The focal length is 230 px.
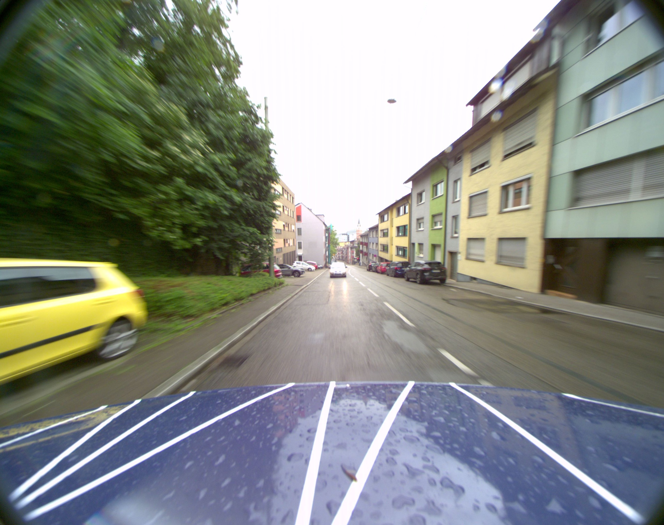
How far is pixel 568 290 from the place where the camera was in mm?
9968

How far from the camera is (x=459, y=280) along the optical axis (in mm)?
16826

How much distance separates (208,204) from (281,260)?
27675mm

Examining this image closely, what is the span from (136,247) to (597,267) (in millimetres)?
15089

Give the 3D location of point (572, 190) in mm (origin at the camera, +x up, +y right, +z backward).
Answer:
(2766, 8861, -8650)

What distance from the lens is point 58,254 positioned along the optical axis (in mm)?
5367

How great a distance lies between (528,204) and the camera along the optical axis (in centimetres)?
1096

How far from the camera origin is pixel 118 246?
676cm

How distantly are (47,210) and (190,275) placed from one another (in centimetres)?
574

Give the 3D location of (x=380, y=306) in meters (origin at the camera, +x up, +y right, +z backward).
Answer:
(-1.52, 1.72, -8.55)

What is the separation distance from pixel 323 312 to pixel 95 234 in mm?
6505

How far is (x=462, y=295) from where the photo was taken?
37.1 ft

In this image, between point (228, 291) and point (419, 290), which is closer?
point (228, 291)

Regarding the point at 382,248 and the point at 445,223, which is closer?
the point at 445,223

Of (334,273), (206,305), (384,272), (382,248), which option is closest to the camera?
(206,305)

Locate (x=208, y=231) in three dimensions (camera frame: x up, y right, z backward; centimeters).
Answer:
(134, -501, -935)

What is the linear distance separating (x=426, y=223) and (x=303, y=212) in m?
36.4

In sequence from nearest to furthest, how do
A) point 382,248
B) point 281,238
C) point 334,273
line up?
point 334,273 → point 281,238 → point 382,248

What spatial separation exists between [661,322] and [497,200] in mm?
8054

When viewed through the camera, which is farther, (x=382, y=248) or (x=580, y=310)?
(x=382, y=248)

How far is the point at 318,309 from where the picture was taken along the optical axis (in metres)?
8.20

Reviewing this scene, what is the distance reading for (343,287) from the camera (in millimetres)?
15097

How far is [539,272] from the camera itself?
10.1m
